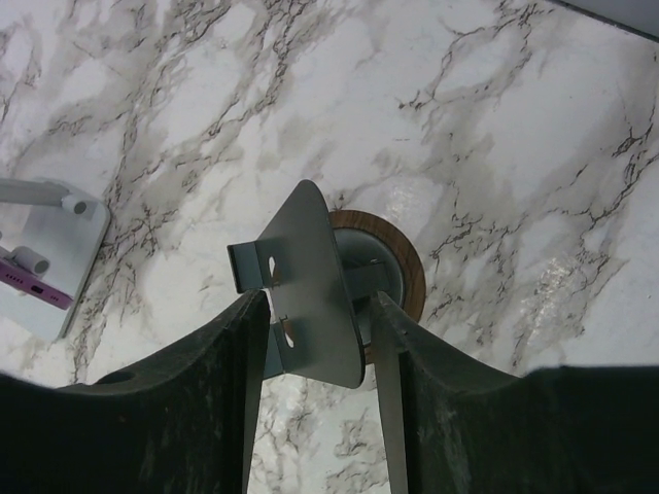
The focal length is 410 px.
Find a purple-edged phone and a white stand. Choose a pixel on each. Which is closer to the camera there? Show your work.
Purple-edged phone: pixel (19, 278), depth ≈ 19.7 cm
White stand: pixel (65, 231), depth ≈ 29.1 cm
Depths: 19.7 < 29.1
Answer: purple-edged phone
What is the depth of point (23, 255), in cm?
24.4
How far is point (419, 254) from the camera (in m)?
0.239
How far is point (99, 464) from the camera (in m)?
0.049
